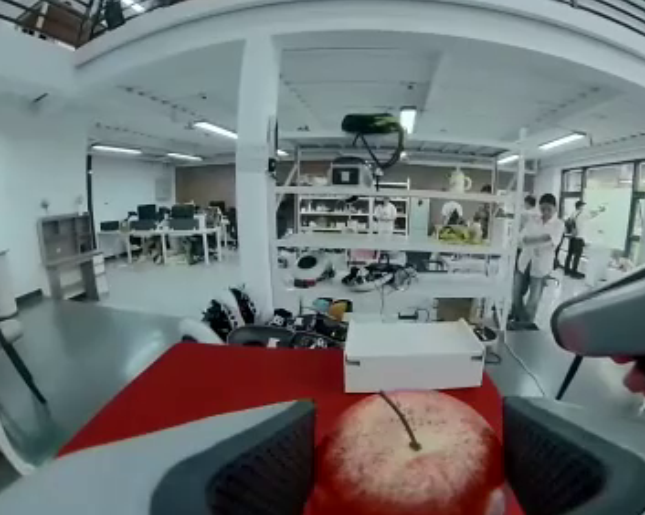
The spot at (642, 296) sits 0.06 meters from the camera.
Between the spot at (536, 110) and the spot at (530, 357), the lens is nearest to the spot at (530, 357).
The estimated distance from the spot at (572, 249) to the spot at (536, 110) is 3.31 meters.
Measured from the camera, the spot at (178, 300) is 3.76 meters away.
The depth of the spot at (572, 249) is 4.27 meters.
